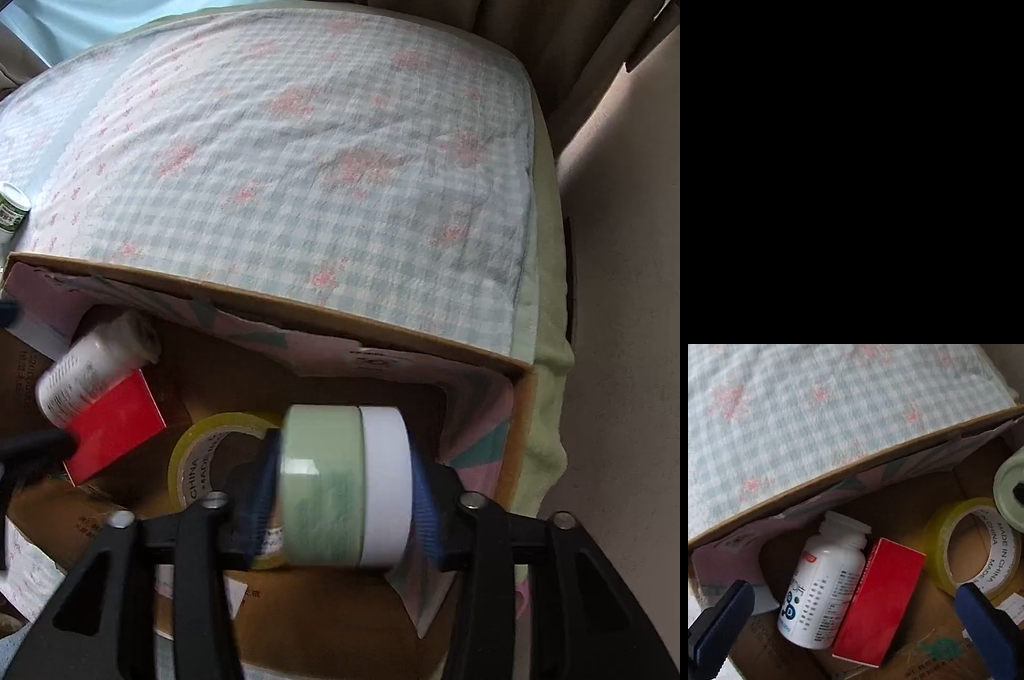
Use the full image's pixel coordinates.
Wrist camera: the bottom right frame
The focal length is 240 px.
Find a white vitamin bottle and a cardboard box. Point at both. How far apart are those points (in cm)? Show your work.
White vitamin bottle: pixel (823, 588), depth ~ 16.2 cm
Cardboard box: pixel (794, 507), depth ~ 12.5 cm
Offset in the image plane ~ 5.7 cm
Depth offset = 16.2 - 12.5 = 3.7 cm
Distance = sqrt(offset in the image plane**2 + depth offset**2) = sqrt(5.7**2 + 3.7**2) = 6.8 cm
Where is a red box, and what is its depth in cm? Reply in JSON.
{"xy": [879, 600], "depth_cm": 17.3}
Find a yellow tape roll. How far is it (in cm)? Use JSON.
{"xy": [973, 546], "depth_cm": 22.7}
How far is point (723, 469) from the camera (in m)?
0.204
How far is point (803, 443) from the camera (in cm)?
21.5
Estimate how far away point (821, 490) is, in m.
0.125
